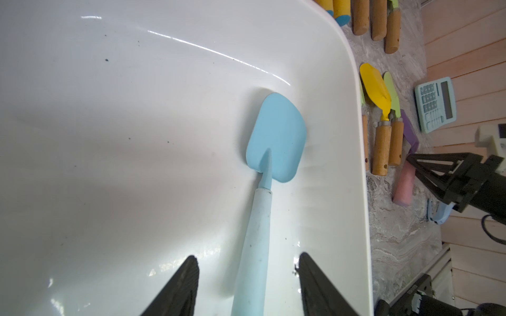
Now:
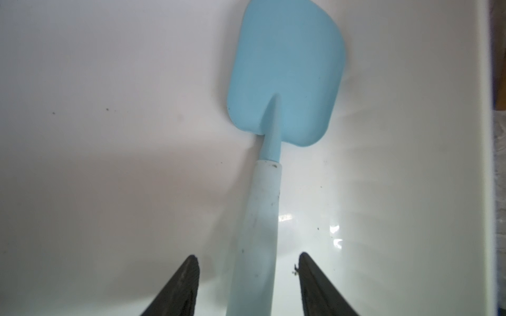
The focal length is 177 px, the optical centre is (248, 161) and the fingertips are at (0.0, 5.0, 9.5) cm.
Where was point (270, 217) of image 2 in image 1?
[267, 225]
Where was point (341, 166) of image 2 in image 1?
[301, 197]
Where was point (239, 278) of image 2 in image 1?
[249, 261]
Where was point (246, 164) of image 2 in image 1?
[250, 190]
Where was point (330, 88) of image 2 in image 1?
[299, 149]
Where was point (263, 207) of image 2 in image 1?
[263, 218]
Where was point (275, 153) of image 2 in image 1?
[269, 184]
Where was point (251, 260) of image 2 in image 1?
[256, 252]
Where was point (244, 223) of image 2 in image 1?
[249, 228]
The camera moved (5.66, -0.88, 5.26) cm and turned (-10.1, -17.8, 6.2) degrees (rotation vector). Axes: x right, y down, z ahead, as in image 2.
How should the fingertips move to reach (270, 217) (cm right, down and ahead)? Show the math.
Match in image 1: (267, 225)
Lens distortion: small
With the camera's turn undone = (267, 225) rotated by (10.1, 17.8, -6.2) degrees = (330, 190)
Shift in x = 330 - 270 = 60 px
Pixels from centre = 330 - 248 = 82 px
Depth = (focal length * move right - pixels from centre * move ahead) / shift = (177 * 5.66 - 82 * 5.26) / 60 = (1001.82 - 431.32) / 60 = 570.5 / 60 = 9.5 cm
Right of the camera: about 1.2 cm
Down from the camera: about 2.8 cm
From the fingertips = (right, down, depth) - fingertips = (1.2, 2.8, 9.5) - (0.0, 5.0, 9.5) = (1.2, -2.2, 0.0) cm
Would closing now pinch that exact spot? no
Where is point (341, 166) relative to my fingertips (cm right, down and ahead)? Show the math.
Match in image 1: (301, 197)
Lens distortion: small
With the camera's turn undone = (301, 197) rotated by (10.1, 17.8, -6.2) degrees = (370, 158)
Shift in x = 370 - 341 = 29 px
Pixels from centre = 370 - 248 = 122 px
Depth = (focal length * move right - pixels from centre * move ahead) / shift = (177 * 5.66 - 122 * 5.26) / 29 = (1001.82 - 641.72) / 29 = 360.1 / 29 = 12.4 cm
Right of the camera = (x - centre x) * depth / focal length = (341 - 248) * 12.4 / 177 = 6.5 cm
Down from the camera = (y - centre y) * depth / focal length = (166 - 161) * 12.4 / 177 = 0.4 cm
From the fingertips = (right, down, depth) - fingertips = (6.5, 0.4, 12.4) - (0.0, 5.0, 9.5) = (6.5, -4.6, 2.9) cm
Would closing now pinch that exact spot? no
